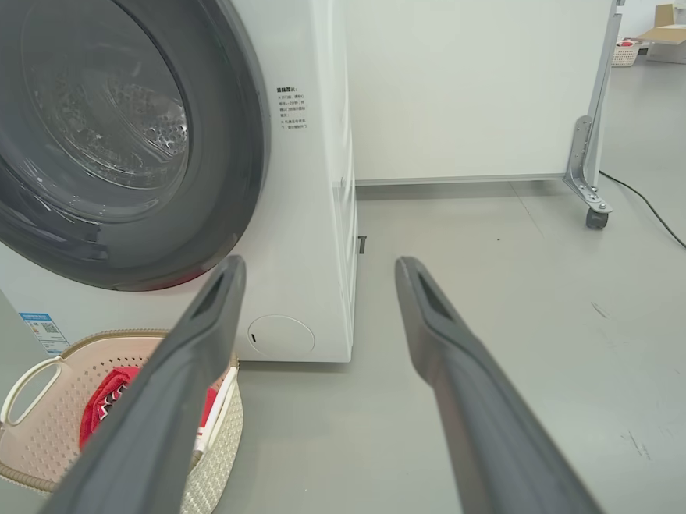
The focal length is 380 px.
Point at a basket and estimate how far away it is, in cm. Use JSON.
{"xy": [33, 442], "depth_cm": 51.3}
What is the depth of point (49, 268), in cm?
55.9
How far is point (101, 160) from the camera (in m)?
0.521
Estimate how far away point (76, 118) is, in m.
0.494
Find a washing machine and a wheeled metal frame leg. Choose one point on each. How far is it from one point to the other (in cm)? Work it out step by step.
Washing machine: at (115, 82), depth ≈ 44.8 cm
Wheeled metal frame leg: at (598, 214), depth ≈ 90.9 cm
Gap across the image ≈ 93.9 cm
Depth gap = 90.9 - 44.8 = 46.1 cm
Straight-line distance = √(gap across the image² + depth gap²) = √(93.9² + 46.1²) = 104.6 cm
